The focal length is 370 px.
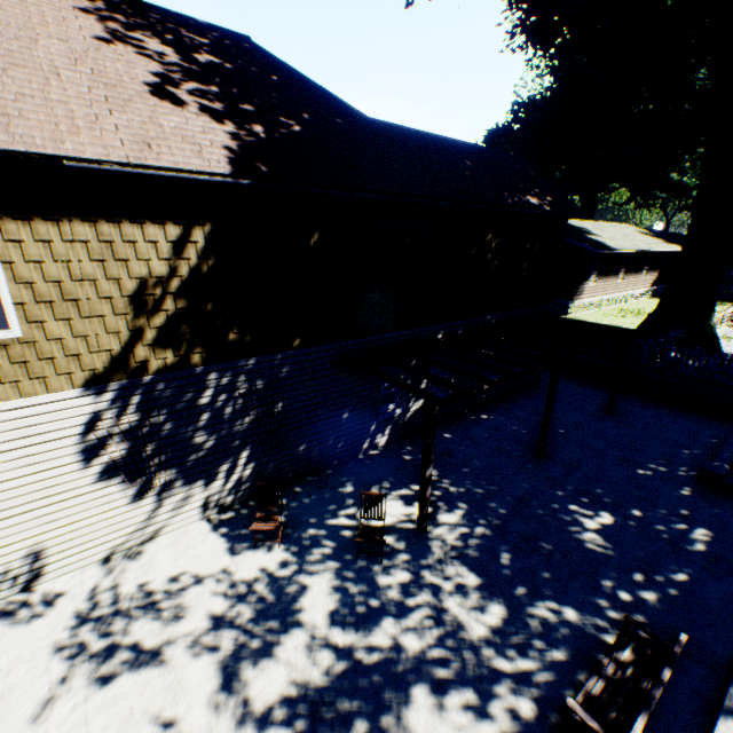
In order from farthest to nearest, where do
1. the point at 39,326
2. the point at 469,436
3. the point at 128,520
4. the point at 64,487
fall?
the point at 469,436 → the point at 128,520 → the point at 64,487 → the point at 39,326

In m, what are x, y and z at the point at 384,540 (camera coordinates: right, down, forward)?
(0.35, 3.42, 7.23)

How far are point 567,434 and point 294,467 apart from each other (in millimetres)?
8775

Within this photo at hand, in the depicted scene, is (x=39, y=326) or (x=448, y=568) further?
(x=448, y=568)

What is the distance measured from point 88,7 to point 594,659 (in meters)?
15.4

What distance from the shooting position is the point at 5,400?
561 centimetres

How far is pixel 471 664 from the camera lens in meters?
5.42

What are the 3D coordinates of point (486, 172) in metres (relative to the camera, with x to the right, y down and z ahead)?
(3.99, -6.48, 12.23)

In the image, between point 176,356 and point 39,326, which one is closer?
point 39,326

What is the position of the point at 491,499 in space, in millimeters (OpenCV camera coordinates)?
(3040, 3234, 8883)

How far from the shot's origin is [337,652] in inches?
219

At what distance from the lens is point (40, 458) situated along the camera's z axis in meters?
6.08

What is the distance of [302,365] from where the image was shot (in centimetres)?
864

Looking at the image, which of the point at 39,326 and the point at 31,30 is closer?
the point at 39,326

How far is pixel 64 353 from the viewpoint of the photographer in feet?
19.3

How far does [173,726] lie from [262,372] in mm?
5608

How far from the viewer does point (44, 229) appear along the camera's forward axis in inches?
211

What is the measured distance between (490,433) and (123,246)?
10818mm

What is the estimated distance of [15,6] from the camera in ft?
22.1

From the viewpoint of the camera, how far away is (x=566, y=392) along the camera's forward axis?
15.3 meters

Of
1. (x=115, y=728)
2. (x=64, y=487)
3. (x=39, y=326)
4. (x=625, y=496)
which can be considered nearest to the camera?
(x=115, y=728)

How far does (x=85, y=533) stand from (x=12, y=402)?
9.12ft

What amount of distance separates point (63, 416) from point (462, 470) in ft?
29.0
